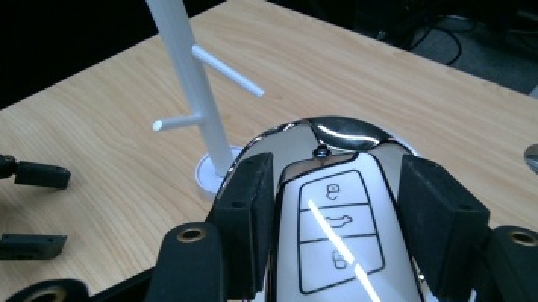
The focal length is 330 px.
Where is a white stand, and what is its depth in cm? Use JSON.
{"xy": [175, 35], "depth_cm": 20.1}
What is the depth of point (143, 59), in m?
0.470
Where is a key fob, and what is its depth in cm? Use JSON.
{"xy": [344, 301], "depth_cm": 8.3}
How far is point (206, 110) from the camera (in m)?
0.247
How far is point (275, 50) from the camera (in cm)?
46.4
